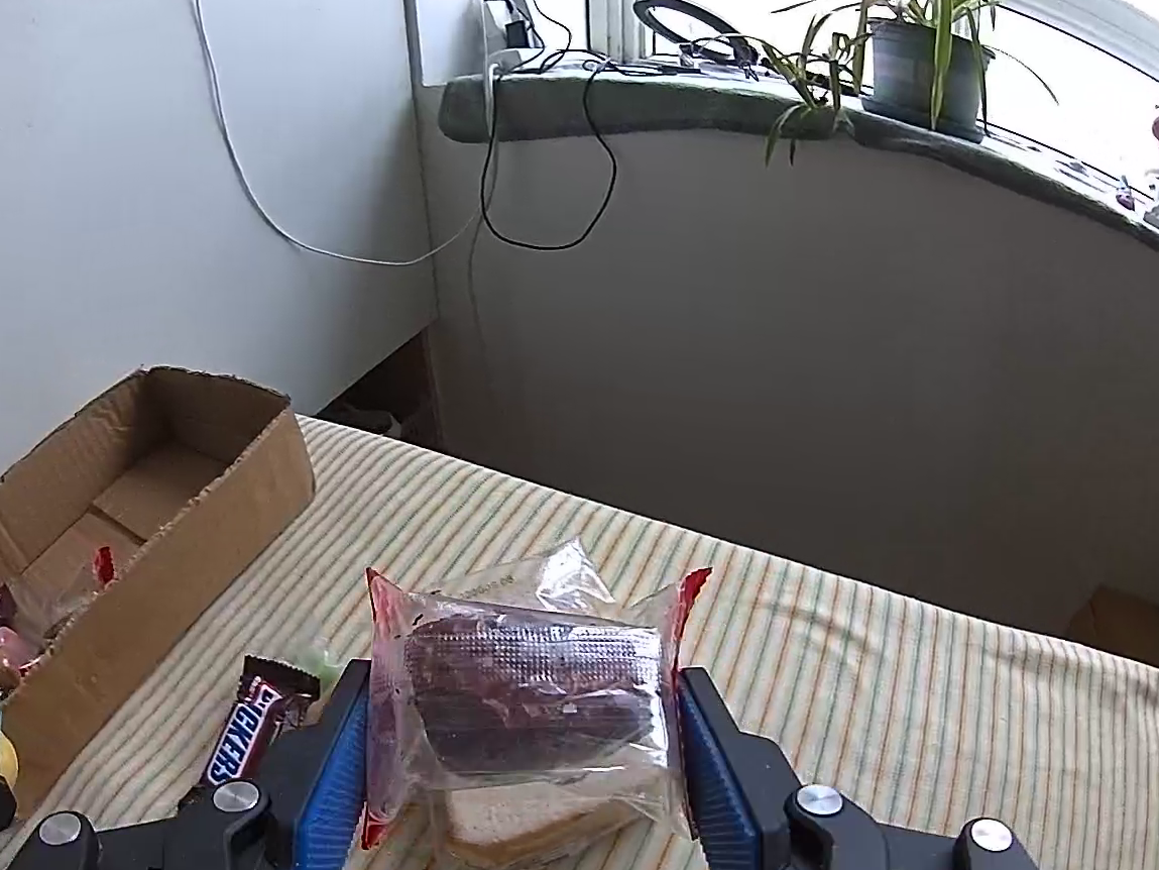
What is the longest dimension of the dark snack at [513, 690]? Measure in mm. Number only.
42

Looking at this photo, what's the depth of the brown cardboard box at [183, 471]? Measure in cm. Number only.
36.4

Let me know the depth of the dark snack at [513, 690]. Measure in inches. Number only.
3.9

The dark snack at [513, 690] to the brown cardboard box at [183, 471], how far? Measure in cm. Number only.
34.9

